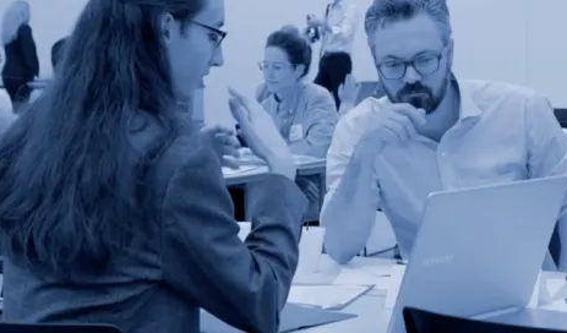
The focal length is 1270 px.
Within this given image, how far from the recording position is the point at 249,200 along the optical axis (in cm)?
226

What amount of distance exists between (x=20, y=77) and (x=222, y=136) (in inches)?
337

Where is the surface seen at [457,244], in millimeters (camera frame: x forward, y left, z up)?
(1969, -270, -121)

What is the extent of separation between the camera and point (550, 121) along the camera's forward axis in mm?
3110

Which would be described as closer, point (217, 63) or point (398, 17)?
point (217, 63)

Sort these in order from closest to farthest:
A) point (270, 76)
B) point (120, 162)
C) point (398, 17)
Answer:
point (120, 162)
point (398, 17)
point (270, 76)

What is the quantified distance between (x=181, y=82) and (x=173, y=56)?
0.05m

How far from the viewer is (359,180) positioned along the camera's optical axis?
288 centimetres

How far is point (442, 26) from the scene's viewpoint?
2.88 m

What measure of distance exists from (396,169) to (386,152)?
51 mm

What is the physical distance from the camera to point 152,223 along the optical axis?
6.27 feet

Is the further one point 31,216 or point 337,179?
point 337,179

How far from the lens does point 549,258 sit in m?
2.92

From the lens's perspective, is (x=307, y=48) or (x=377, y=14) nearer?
(x=377, y=14)

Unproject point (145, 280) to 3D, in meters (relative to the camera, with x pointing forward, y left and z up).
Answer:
(1.93, 0.21, -0.17)

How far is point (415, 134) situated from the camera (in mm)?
2916

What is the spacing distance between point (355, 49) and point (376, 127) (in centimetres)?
796

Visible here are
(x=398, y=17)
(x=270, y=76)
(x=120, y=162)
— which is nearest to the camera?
(x=120, y=162)

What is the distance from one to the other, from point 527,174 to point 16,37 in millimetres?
8106

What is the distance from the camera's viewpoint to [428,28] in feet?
9.34

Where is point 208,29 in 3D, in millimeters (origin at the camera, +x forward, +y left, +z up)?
(2075, 121, 222)

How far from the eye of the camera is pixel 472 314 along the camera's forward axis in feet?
7.08
